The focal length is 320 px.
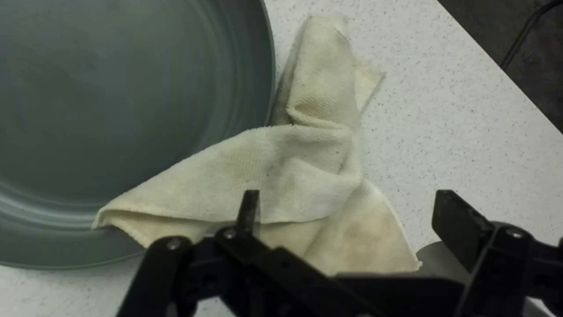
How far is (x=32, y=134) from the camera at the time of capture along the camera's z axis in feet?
0.697

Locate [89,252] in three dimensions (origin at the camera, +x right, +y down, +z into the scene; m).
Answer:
(-0.125, 0.060, 0.209)

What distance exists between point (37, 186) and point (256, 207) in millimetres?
170

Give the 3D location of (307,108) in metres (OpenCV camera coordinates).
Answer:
(0.018, -0.037, 0.235)

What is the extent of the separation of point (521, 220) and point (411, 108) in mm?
172

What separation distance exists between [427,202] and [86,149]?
0.924 feet

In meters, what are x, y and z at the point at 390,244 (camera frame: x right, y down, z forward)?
(0.094, 0.073, 0.279)

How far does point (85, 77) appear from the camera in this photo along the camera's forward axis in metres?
0.218

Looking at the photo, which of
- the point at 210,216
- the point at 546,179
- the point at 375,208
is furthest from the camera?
the point at 546,179

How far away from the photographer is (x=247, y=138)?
203mm

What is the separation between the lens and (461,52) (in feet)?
0.939

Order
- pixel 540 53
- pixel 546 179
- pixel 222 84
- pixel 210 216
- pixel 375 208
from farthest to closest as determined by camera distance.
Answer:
pixel 540 53
pixel 546 179
pixel 375 208
pixel 222 84
pixel 210 216

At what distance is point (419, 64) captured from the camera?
27.8 cm

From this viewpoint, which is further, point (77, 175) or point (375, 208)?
point (375, 208)

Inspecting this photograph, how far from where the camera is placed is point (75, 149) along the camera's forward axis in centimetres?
21.9

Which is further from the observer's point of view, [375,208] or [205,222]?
[375,208]

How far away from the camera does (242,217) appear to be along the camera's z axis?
0.128m

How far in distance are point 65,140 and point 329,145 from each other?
0.180m

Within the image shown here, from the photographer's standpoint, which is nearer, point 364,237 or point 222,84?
point 222,84

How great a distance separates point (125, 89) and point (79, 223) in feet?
0.315

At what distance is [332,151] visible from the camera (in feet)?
0.759

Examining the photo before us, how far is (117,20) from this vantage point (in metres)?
0.219

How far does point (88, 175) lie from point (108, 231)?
4.1cm
